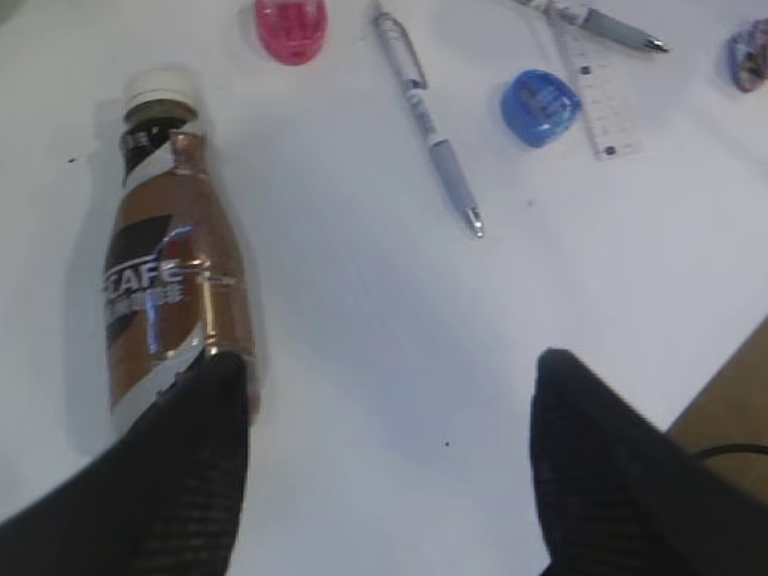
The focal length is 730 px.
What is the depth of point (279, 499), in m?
0.325
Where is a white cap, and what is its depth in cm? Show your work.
Position in the image: (160, 84)
Edges: (125, 89), (197, 88)
Apparent span = sqrt((197 - 125)**2 + (89 - 88)**2) = 72 px
Real span ~ 3.2 cm
Depth = focal length * real span / apparent span = 730 * 3.2 / 72 = 32.4 cm
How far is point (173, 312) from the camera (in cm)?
28.5
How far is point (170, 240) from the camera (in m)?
0.297
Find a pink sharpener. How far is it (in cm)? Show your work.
Position in the image: (290, 14)
Edges: (257, 26), (327, 26)
Apparent span = 327 - 257 = 70 px
Real span ~ 3.7 cm
Depth = focal length * real span / apparent span = 730 * 3.7 / 70 = 38.6 cm
